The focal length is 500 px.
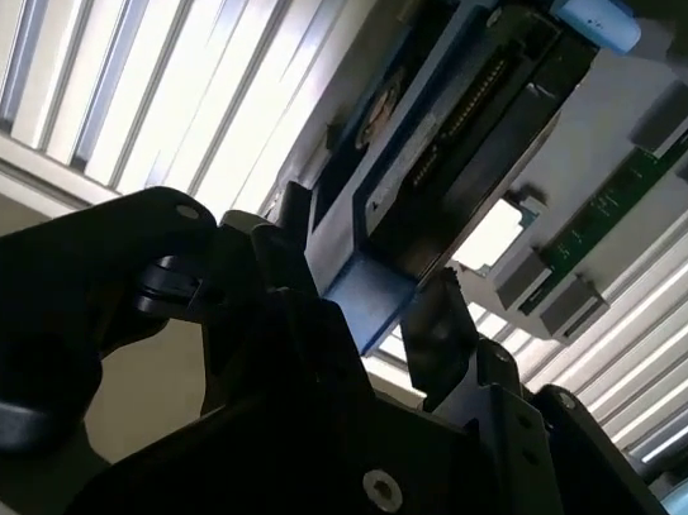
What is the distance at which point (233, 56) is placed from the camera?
0.25 m

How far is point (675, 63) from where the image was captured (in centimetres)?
12.2

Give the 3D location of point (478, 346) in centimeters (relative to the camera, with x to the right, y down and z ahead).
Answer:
(3.3, 2.2, 12.2)

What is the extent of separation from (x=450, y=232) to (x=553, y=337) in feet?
0.67

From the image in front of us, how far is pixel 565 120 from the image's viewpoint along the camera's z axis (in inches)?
10.04

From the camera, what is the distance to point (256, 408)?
0.254 ft

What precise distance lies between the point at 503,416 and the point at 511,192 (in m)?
0.20

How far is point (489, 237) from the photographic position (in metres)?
0.28

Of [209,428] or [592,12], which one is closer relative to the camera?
[209,428]

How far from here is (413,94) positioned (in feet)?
0.49

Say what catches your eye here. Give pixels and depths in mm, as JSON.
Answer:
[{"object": "disk", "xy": [447, 130], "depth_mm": 115}]

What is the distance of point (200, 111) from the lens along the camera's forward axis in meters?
0.27

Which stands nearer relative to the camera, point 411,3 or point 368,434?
point 368,434

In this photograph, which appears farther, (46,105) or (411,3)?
(46,105)

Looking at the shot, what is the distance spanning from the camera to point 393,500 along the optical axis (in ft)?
0.21

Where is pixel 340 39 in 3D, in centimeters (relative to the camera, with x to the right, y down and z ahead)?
(-0.2, -10.7, 24.7)

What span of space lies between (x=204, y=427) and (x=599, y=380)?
0.35 meters

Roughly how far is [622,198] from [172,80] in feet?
0.79
